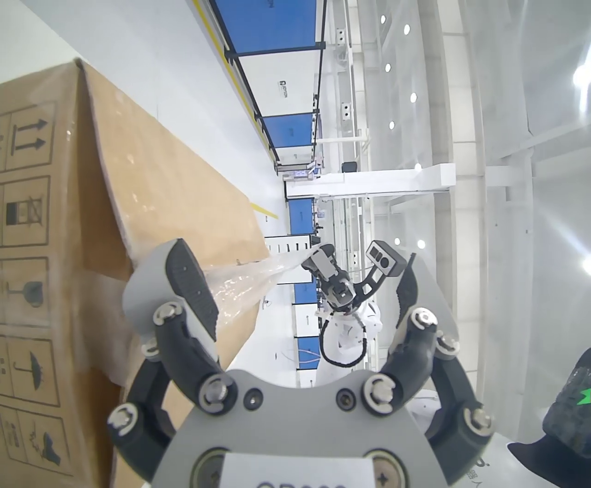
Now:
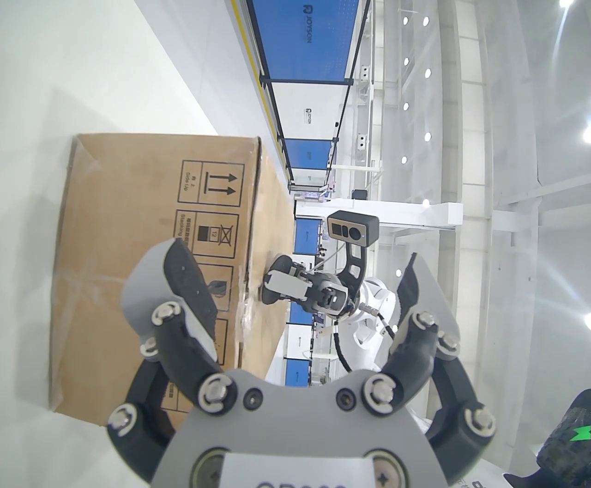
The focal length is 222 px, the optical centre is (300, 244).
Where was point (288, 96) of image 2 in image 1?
[259, 70]
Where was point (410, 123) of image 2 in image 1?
[394, 85]
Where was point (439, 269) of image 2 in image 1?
[436, 232]
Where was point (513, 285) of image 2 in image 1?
[511, 240]
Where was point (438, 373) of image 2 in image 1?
on the gripper
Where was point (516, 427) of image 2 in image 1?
[525, 377]
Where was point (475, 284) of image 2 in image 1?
[473, 243]
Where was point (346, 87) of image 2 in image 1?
[319, 51]
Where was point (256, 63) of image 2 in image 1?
[219, 37]
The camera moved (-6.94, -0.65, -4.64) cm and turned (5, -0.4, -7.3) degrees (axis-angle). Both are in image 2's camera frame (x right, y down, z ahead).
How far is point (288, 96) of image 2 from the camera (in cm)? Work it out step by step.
Same point in image 1: (259, 70)
Lens distortion: too large to triangulate
Estimated depth ~ 301.6 cm
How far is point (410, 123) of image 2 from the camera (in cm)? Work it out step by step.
Same point in image 1: (394, 85)
Lens distortion: too large to triangulate
Estimated depth ~ 721.8 cm
